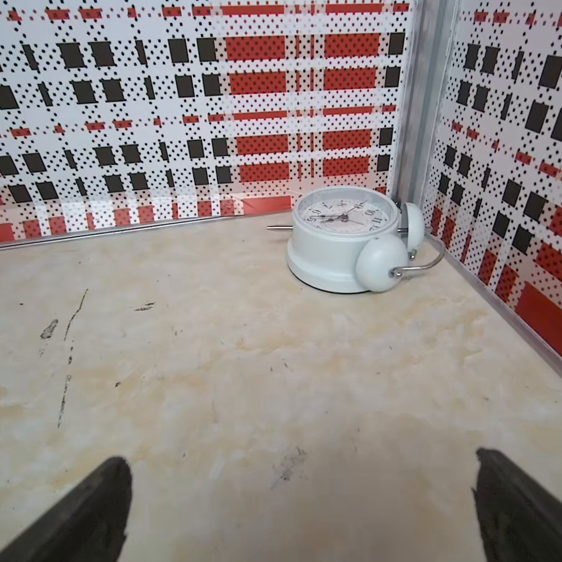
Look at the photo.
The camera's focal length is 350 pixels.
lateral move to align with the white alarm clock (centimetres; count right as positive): +5
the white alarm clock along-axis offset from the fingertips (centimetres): 23
